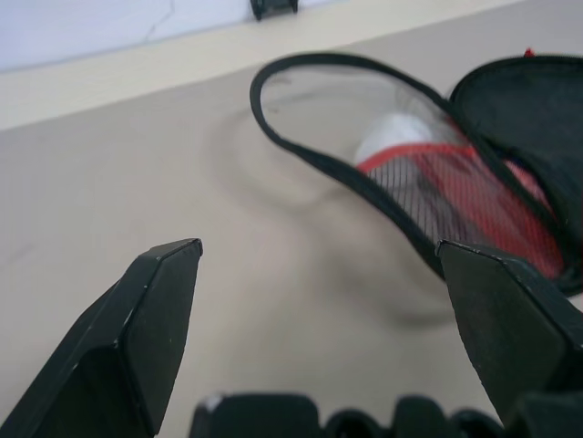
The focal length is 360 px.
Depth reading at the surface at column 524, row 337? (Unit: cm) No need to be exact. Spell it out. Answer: seven centimetres
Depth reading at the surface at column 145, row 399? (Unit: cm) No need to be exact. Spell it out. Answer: seven centimetres
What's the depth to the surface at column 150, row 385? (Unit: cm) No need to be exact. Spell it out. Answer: seven centimetres
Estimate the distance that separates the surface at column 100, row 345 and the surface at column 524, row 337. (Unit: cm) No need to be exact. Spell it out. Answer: eight centimetres
